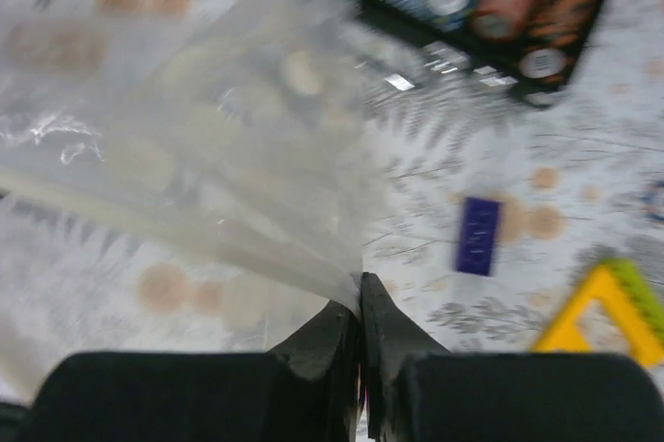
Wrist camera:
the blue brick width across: 28 mm
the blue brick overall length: 63 mm
